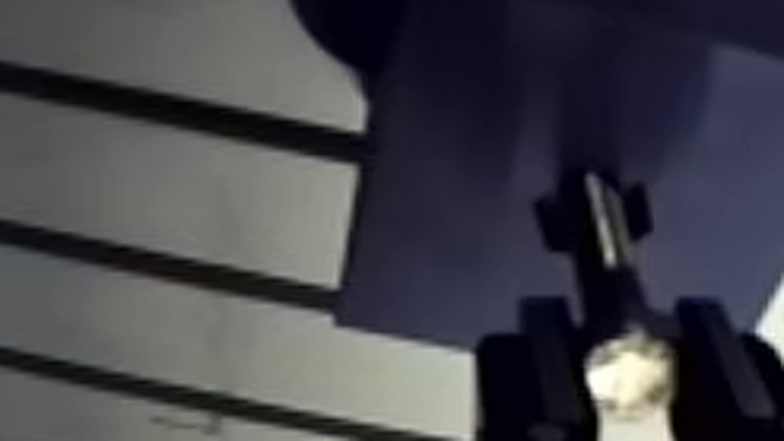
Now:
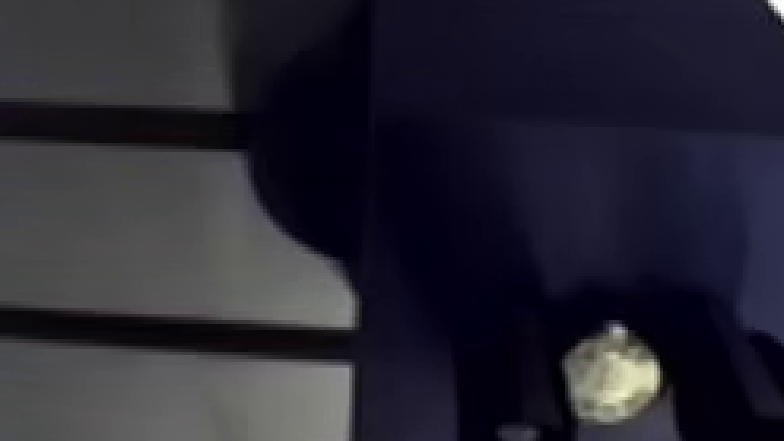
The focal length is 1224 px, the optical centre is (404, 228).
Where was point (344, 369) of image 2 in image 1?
[350, 170]
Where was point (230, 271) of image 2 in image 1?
[253, 64]
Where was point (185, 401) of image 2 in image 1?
[193, 177]
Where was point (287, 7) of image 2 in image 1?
out of view
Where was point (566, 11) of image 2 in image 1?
out of view
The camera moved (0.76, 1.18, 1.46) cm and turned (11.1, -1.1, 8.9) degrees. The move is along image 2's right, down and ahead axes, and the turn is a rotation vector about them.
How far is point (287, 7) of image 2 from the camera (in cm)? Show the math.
In image 1: out of view, so can't triangulate
Estimated depth: about 22.7 cm
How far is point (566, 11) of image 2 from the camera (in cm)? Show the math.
In image 1: out of view, so can't triangulate
Estimated depth: about 20.4 cm
